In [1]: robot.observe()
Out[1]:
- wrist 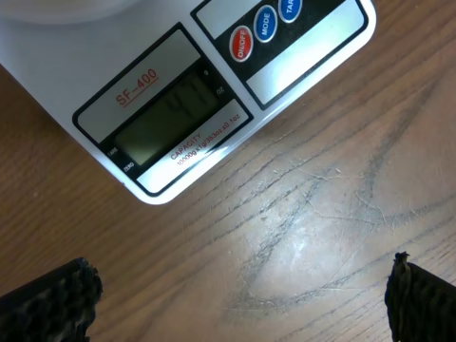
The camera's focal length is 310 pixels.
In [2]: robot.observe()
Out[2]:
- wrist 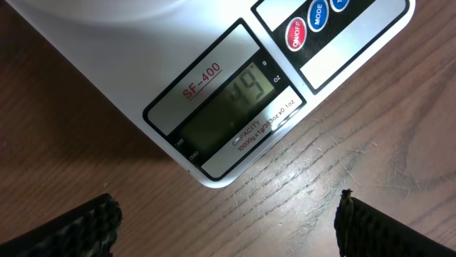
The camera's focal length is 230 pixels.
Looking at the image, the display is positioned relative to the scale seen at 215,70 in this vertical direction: down.
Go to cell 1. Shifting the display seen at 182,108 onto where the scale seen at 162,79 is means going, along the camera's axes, 0.008 m to the left, 0.012 m up and 0.006 m back.
